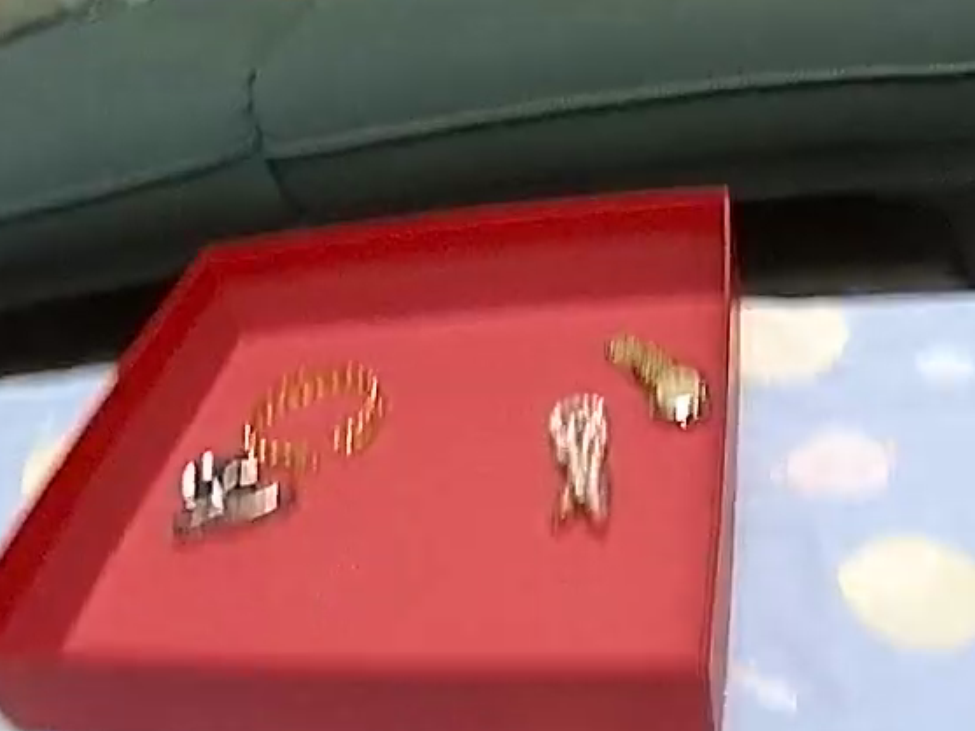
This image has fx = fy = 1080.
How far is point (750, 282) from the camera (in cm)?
112.2
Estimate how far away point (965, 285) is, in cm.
103.1
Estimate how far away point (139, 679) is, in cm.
29.8
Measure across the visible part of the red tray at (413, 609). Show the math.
Real span: about 24.4 cm
Edges: (65, 457), (730, 482)
Span in pixels = sqrt((730 - 65)^2 + (482 - 457)^2) = 665 px
